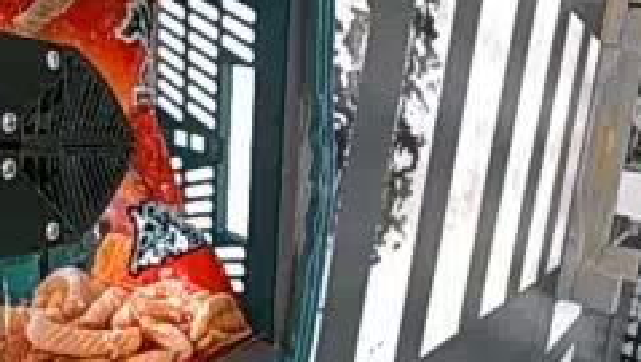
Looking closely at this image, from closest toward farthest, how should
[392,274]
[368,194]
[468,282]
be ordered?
[368,194] → [392,274] → [468,282]

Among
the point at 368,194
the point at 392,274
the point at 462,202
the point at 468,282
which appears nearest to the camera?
the point at 368,194

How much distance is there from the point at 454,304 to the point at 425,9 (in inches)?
71.38

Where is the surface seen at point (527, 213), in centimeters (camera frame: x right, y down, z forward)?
(155.8, 23.8, 445.7)

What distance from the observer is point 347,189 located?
216.8 cm

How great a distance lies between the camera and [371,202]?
233.6 cm

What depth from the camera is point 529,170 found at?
4.265 meters

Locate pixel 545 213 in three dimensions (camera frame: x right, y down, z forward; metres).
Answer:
(1.897, 0.266, 4.974)

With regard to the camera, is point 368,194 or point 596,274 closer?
point 368,194

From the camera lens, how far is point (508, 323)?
4655mm

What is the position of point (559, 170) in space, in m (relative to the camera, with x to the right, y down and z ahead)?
(2.076, -0.100, 5.115)

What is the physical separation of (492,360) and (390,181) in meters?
2.620

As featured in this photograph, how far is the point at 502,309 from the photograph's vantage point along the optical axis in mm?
4423

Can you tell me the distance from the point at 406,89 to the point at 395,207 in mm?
512

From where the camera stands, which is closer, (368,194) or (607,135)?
(368,194)

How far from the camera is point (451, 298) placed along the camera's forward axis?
3.399 metres

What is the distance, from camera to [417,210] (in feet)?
8.984

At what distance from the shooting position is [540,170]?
14.813ft

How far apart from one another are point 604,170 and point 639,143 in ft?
9.036

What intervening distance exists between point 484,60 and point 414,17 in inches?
35.55

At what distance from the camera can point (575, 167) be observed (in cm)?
570.6

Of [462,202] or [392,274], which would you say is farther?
[462,202]

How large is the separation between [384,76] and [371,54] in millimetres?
145
